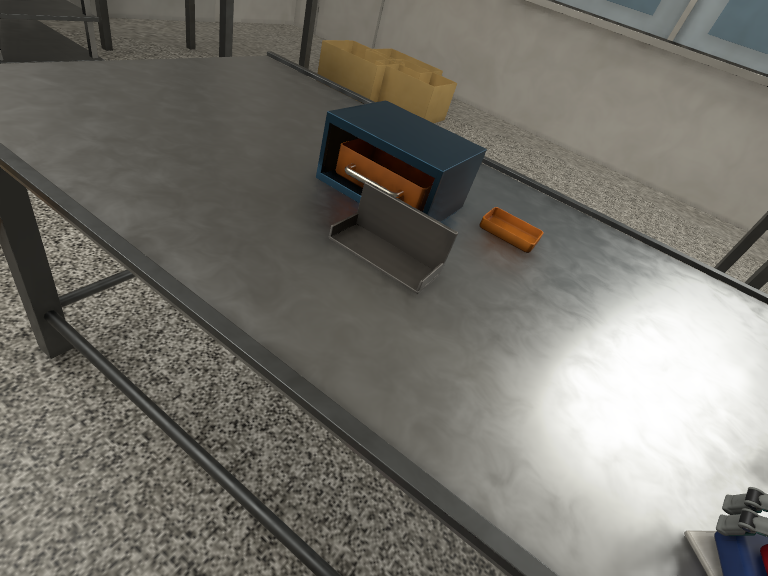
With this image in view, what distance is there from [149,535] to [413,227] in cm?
103.7

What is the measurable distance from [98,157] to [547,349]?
2.886 feet

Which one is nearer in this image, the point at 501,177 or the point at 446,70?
the point at 501,177

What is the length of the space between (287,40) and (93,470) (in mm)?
5550

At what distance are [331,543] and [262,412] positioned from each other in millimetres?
462

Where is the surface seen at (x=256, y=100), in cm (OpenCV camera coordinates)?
(-36.4, -53.6, 121.4)

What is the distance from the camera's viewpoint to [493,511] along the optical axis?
471 millimetres

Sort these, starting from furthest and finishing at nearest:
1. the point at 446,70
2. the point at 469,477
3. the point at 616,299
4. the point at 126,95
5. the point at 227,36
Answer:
the point at 446,70
the point at 227,36
the point at 126,95
the point at 616,299
the point at 469,477

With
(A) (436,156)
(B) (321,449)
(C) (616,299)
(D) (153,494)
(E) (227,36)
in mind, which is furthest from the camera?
(E) (227,36)

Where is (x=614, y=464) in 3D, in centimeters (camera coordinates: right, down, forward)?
(30.6, 23.4, 56.3)

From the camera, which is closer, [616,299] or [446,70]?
[616,299]

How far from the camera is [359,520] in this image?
1245mm

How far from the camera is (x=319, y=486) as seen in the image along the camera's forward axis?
1.289 meters

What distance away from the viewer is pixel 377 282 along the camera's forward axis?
726 millimetres

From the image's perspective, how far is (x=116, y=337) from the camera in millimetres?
1495

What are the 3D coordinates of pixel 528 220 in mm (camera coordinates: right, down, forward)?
(367, -171, 1077)

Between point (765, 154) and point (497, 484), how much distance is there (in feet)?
16.875

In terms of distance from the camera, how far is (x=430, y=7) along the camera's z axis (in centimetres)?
504.1

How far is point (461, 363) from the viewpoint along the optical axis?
2.072ft

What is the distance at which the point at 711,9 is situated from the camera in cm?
375.2

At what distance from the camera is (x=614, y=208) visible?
381.7 cm

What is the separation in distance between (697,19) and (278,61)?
13.907ft
